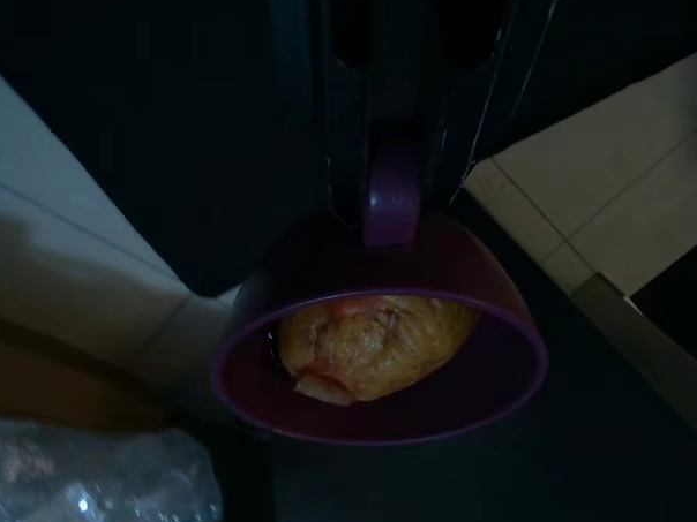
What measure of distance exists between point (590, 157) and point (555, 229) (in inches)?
6.57

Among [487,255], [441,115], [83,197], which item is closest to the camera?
[441,115]

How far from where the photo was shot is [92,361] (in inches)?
35.93

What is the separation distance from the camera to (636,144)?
934mm

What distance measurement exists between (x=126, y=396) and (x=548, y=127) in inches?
36.73

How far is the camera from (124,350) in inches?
37.62

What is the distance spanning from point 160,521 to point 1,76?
27.01 inches

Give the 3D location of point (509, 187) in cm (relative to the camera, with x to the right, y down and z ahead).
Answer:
(32.1, -14.8, 91.3)

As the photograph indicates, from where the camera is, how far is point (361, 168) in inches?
2.93

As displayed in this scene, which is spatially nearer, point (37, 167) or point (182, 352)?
point (37, 167)

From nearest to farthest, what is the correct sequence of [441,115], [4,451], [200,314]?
[441,115]
[4,451]
[200,314]

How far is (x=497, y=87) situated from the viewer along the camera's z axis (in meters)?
0.066

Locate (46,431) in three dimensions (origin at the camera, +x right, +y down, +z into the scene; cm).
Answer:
(-44.4, 25.1, 66.0)

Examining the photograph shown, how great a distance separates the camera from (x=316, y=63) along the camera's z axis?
0.062 metres

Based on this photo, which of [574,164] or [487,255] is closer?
[487,255]

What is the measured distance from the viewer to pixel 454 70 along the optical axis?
64 mm

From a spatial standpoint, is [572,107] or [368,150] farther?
[572,107]

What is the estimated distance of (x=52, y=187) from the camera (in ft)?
2.442

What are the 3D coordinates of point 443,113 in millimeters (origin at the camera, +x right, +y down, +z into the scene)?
(14, -22, 68)

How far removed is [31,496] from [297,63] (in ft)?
2.548

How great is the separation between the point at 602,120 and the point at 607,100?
3.8cm

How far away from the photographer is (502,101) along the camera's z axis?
0.068m
